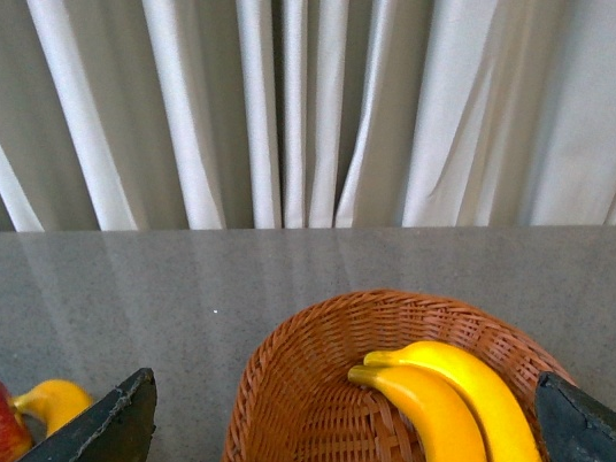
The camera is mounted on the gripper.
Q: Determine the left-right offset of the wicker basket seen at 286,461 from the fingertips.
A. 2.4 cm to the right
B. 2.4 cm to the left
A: B
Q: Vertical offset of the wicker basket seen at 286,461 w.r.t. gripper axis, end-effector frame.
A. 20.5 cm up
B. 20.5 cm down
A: B
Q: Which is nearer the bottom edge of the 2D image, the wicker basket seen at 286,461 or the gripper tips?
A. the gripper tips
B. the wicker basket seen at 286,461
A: B
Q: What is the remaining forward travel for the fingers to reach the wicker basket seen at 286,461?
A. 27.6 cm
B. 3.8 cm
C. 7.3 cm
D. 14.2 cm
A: D
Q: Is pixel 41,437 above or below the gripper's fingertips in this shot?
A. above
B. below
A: B
